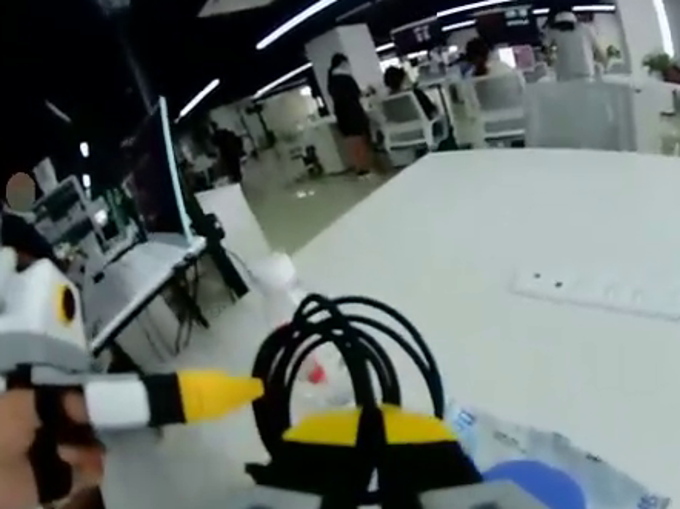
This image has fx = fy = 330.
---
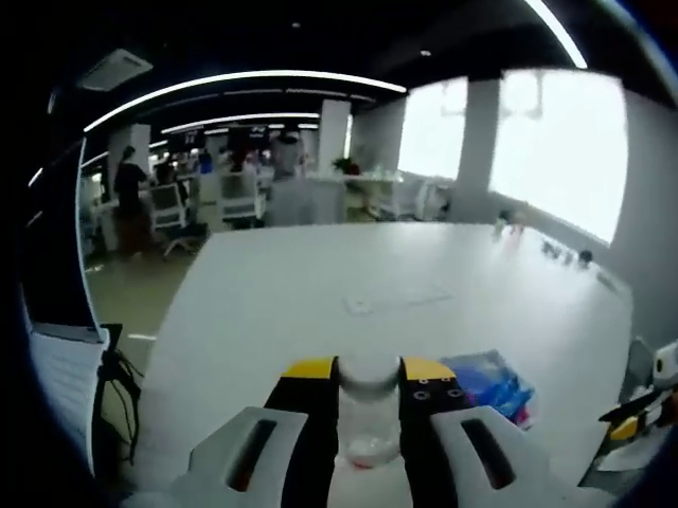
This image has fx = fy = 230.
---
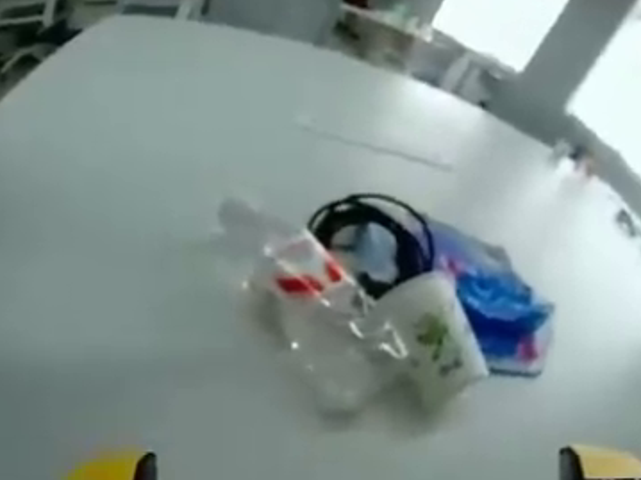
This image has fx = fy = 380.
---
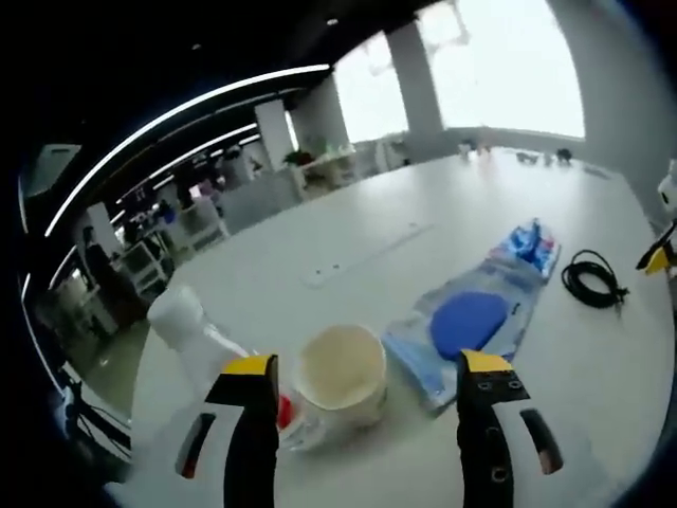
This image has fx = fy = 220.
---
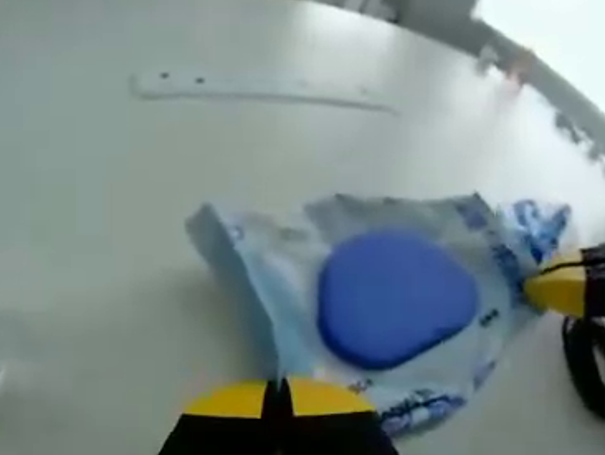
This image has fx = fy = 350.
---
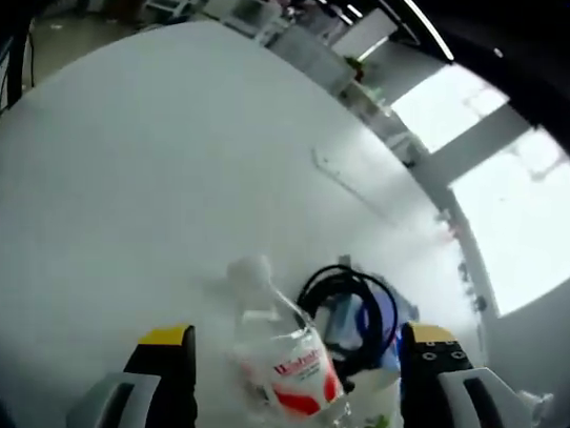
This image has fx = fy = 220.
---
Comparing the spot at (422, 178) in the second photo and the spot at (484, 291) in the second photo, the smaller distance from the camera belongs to the spot at (484, 291) in the second photo.
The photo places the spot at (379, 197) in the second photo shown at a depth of 10.7 ft.
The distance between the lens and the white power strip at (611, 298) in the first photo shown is 0.9 ft.
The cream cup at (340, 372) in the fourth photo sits 0.6 ft from the camera.
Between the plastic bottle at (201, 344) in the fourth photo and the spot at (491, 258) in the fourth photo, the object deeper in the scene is the spot at (491, 258) in the fourth photo.
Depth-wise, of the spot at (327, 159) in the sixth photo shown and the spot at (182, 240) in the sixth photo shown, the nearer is the spot at (182, 240) in the sixth photo shown.
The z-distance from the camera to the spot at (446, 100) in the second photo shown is 9.2 ft.
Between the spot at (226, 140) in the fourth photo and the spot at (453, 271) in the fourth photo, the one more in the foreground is the spot at (453, 271) in the fourth photo.
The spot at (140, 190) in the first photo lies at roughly 2.0 ft from the camera.
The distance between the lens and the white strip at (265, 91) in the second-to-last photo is 1.1 ft.
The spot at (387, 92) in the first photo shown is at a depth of 8.4 ft.
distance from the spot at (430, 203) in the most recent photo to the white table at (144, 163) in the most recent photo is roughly 4.5 ft
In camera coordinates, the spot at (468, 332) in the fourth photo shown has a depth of 0.7 ft.
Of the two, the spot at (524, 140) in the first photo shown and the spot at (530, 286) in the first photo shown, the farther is the spot at (524, 140) in the first photo shown.
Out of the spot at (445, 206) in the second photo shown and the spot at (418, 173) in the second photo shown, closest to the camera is the spot at (445, 206) in the second photo shown.
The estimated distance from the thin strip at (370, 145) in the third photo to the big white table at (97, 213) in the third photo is 1.3 ft.
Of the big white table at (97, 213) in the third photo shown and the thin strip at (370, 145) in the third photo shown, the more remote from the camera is the thin strip.
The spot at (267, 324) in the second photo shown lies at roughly 1.4 ft from the camera.
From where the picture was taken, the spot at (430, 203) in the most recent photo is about 3.7 ft away.
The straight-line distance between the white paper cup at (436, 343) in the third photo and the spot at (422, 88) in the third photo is 3.4 ft.
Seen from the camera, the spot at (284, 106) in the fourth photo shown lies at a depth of 14.7 ft.
